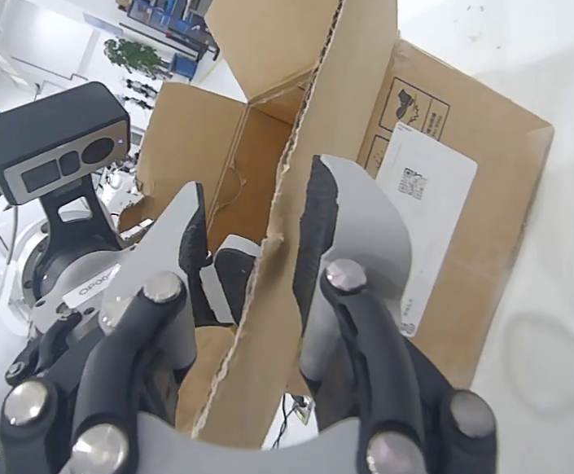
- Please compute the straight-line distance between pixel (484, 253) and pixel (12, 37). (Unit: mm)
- 8979 millimeters.
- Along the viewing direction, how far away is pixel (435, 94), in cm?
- 25.1 centimeters.
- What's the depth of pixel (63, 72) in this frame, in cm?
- 674.7 centimeters.
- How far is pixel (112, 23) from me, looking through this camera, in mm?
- 5430 millimeters.
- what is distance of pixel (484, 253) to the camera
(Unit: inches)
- 11.4 inches.
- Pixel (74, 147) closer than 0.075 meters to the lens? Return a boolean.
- False
